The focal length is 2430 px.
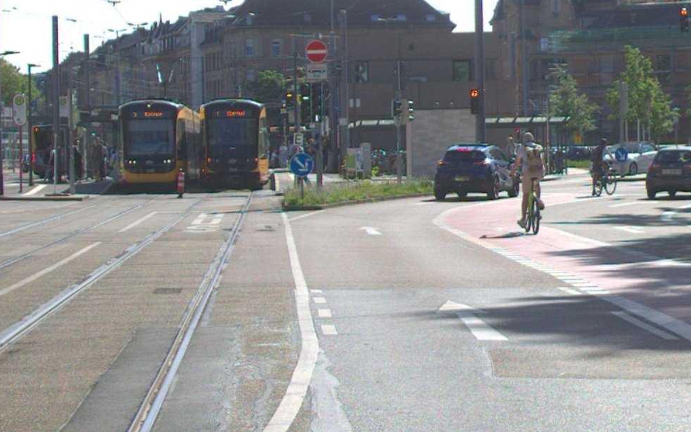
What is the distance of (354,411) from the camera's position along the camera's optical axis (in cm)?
1393

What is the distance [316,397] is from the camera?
48.4 feet

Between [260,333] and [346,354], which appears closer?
[346,354]

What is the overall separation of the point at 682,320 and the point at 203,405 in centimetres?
754

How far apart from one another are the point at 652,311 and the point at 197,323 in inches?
163

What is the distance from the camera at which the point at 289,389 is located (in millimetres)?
15134

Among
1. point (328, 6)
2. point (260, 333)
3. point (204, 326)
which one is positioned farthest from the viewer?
point (328, 6)

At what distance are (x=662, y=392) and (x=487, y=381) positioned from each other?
1209mm

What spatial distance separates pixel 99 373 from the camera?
54.8ft

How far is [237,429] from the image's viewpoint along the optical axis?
42.8 feet

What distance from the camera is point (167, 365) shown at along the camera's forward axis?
17213mm

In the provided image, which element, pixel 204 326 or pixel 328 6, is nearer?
pixel 204 326

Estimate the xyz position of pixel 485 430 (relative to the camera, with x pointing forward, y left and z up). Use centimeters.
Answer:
(1289, -75, -113)

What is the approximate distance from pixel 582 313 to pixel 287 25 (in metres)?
44.6

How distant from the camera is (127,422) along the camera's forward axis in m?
13.6

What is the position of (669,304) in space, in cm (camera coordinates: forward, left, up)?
(2275, -305, -83)

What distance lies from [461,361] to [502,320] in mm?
3517

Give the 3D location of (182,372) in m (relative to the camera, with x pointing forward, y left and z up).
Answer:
(16.78, 1.12, -1.07)

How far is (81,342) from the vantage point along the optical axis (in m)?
19.5

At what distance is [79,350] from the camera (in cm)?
1882

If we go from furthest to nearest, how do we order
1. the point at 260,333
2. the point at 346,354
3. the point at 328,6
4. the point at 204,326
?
1. the point at 328,6
2. the point at 204,326
3. the point at 260,333
4. the point at 346,354

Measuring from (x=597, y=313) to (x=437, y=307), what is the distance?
1.69 meters
